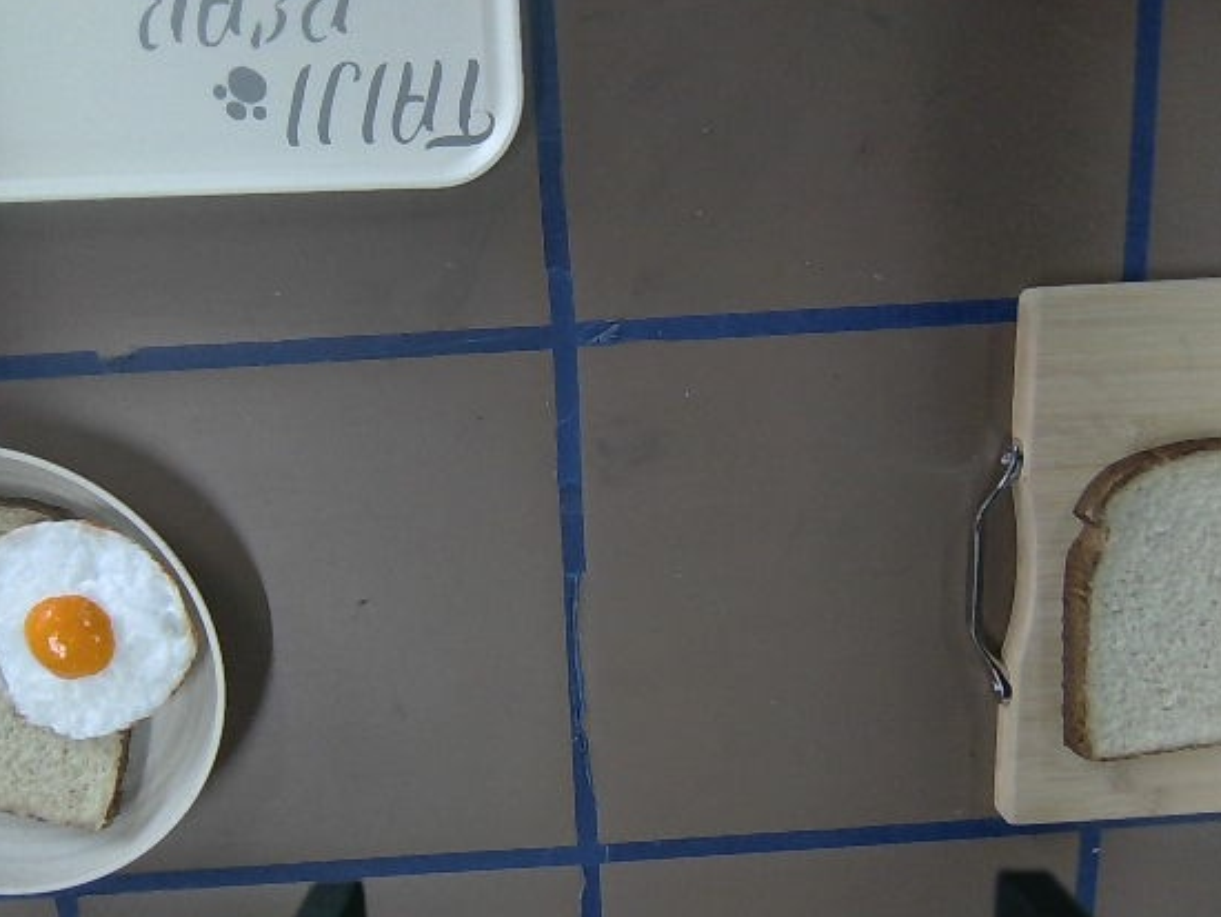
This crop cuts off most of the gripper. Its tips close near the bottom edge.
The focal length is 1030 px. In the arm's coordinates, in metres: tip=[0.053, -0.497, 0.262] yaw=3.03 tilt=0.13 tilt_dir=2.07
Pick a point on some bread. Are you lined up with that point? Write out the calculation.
Bread: at (1182, 636)
Going straight down, the gripper lands at: (577, 527)
Error right in the image ≈ 0.254 m
Error up in the image ≈ -0.054 m
Image right, in the arm's axes = (cos(yaw), sin(yaw)) = (cos(3.03), sin(3.03)) = (-0.994, 0.111)
Image up, in the arm's axes = (-sin(yaw), cos(yaw)) = (-0.111, -0.994)
Move = error right · image right + error up · image up = 0.254 · (-0.994, 0.111) + (-0.054) · (-0.111, -0.994) = (-0.246, 0.082) m
Target = tip + move = (0.053, -0.497) + (-0.246, 0.082) = (-0.193, -0.415) m
Length of the move = √((-0.246)² + 0.082²) = 0.259 m
Lined up (within 0.02 m)? 0.259 ≥ 0.02, so no
